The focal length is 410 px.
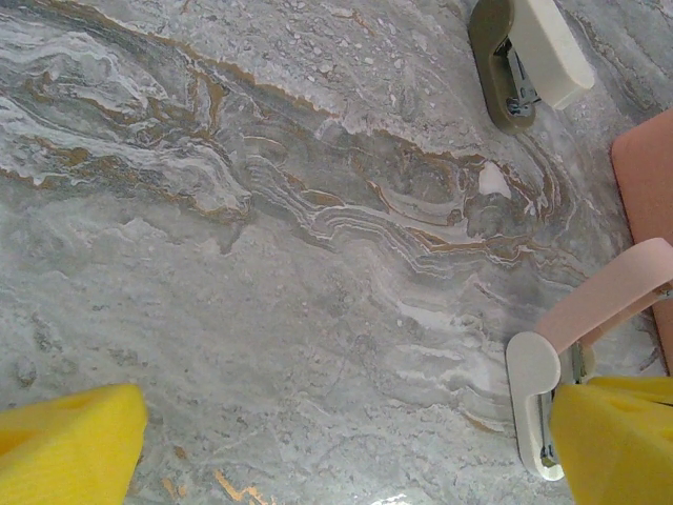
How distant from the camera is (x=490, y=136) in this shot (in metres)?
0.207

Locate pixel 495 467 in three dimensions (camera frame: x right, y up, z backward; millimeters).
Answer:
(66, -92, -175)

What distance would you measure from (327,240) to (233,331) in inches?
1.87

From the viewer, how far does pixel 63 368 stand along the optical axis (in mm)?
113

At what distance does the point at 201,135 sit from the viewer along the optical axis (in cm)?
14.0

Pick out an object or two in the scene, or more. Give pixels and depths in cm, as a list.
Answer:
- grey marble bench (263, 263): 14.3 cm

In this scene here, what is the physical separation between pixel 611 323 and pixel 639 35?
0.831 feet

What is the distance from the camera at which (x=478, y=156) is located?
200mm

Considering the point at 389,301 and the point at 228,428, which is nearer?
the point at 228,428

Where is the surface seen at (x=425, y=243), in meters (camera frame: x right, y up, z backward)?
(0.036, 0.004, -0.177)

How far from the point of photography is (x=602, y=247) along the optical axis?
23.5 cm

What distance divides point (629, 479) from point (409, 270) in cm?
10.8

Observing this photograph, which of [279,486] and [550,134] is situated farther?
[550,134]

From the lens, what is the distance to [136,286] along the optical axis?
0.407ft

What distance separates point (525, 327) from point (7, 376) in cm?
19.7

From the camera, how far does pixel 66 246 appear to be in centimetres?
11.7

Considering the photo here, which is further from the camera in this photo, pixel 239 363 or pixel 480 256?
pixel 480 256

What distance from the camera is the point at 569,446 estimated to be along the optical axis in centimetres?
8.6
